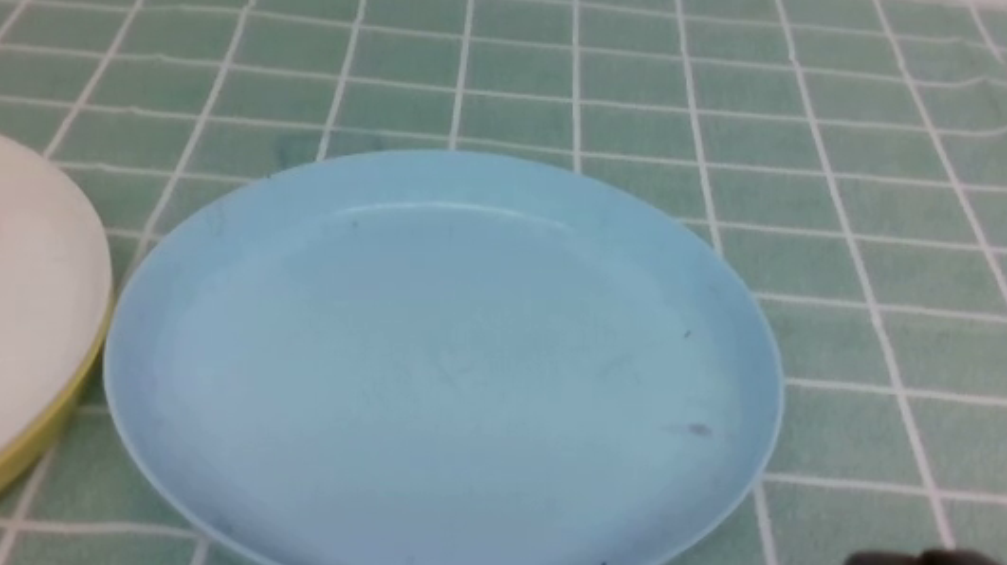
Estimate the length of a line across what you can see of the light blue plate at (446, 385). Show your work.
True size ≈ 18.6 cm
Opposite edges: (112, 325), (773, 445)
Size in the image = √((773 − 112)² + (445 − 325)²) = 672 px
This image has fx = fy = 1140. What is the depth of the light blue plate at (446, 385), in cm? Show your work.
Distance from the camera = focal length × true size / size in the image = 1140 × 18.6 / 672 = 31.6 cm
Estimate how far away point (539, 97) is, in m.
0.486
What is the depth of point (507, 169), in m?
0.406
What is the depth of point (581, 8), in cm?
55.4
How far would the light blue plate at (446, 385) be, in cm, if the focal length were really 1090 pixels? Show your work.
Distance from the camera = focal length × true size / size in the image = 1090 × 18.6 / 672 = 30.2 cm
